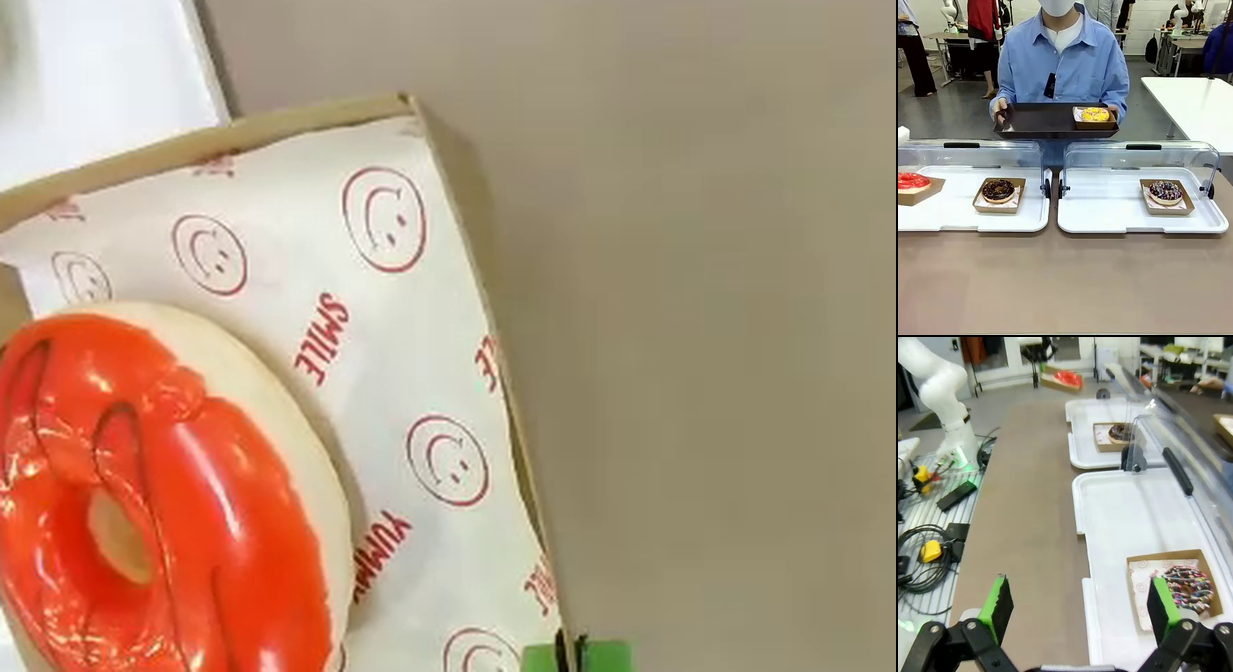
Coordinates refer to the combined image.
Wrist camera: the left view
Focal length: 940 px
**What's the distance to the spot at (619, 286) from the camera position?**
about 33.2 cm

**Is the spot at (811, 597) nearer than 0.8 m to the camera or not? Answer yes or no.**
yes

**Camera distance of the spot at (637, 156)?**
about 32.0 cm

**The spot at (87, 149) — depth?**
about 29.7 cm

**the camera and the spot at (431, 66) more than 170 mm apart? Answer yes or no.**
yes

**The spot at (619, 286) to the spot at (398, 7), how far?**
about 12.4 cm

